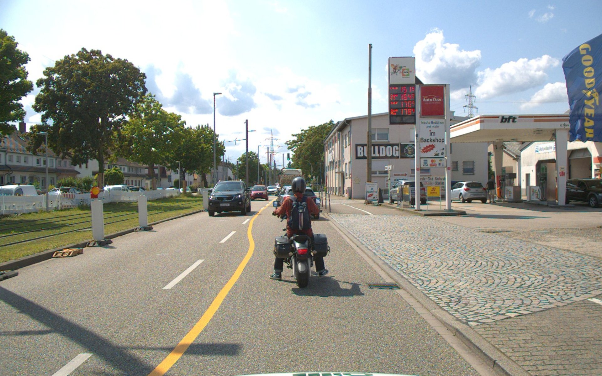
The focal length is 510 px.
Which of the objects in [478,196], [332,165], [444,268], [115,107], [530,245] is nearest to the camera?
[444,268]

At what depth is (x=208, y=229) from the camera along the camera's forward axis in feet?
57.4

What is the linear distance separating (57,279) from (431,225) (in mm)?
12251

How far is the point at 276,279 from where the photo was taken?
8.15 meters

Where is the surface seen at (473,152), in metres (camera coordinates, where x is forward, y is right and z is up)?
(59.70, 19.73, 3.62)

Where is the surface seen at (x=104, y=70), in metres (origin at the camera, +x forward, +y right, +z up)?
(38.35, -15.26, 8.27)

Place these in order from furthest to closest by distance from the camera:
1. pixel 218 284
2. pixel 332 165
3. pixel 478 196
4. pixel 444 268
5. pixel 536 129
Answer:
pixel 332 165, pixel 478 196, pixel 536 129, pixel 444 268, pixel 218 284

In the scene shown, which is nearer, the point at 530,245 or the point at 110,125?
the point at 530,245

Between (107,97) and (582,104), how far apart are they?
3309 centimetres

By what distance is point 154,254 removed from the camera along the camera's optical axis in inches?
456

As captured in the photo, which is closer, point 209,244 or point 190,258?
point 190,258

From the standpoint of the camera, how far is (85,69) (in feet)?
130

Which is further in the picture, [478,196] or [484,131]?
[478,196]

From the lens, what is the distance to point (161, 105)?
6126 centimetres

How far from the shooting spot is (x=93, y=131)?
126 feet

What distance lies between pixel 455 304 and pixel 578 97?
13091 millimetres

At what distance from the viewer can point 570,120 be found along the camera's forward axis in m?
16.6

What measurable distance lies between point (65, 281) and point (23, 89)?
66.0ft

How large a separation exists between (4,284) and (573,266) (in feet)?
31.5

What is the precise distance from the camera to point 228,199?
25.4m

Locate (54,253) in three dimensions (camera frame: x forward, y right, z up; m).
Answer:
(11.73, -5.83, -1.51)

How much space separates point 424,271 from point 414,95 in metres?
17.6

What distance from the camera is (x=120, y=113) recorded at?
4003cm
